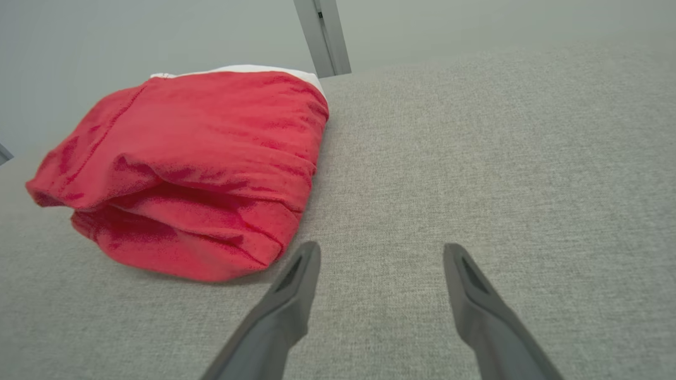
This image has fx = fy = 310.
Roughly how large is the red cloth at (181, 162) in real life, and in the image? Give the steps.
Physical size ≈ 15.6 cm
Edge pixels: (68, 137), (309, 192)
Size in the image = √((309 − 68)² + (192 − 137)²) = 247 px
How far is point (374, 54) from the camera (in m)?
0.640
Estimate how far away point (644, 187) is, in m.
0.161
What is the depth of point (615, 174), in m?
0.171
